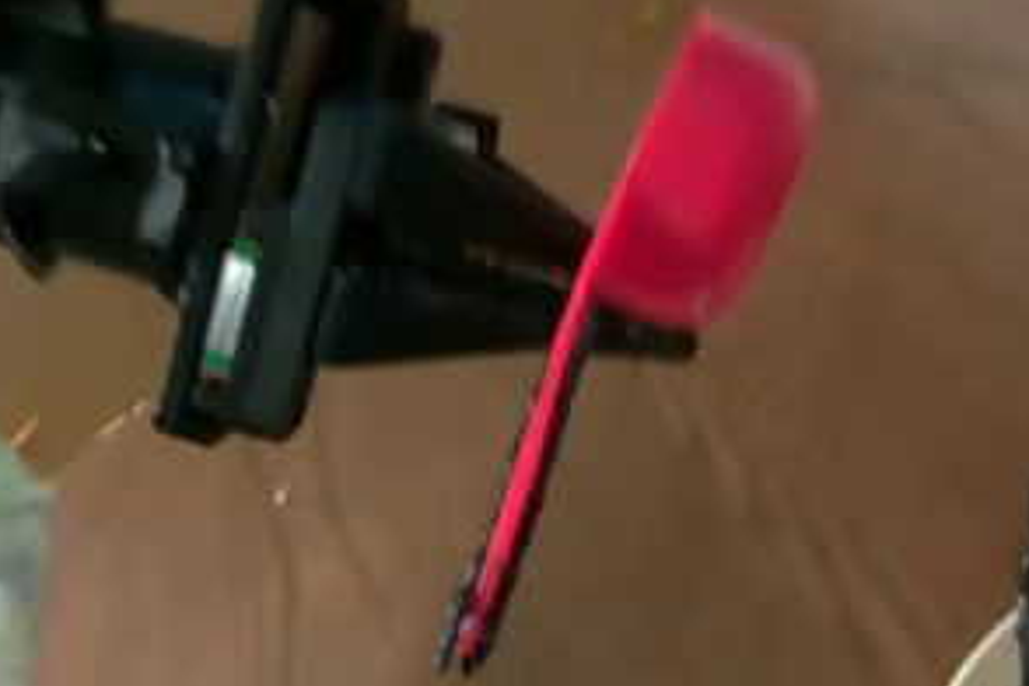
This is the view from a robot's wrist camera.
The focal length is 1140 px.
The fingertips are 12.7 in off the table.
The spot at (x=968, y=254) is 0.0 in above the table.
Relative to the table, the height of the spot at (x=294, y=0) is 13.3 in.
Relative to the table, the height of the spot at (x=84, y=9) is 14.1 in.
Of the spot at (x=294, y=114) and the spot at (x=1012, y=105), the spot at (x=1012, y=105) is lower.
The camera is 15.2 in above the table.
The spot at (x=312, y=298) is 11.7 in above the table.
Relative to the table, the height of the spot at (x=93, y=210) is 13.0 in.
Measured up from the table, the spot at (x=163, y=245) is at 12.5 in.
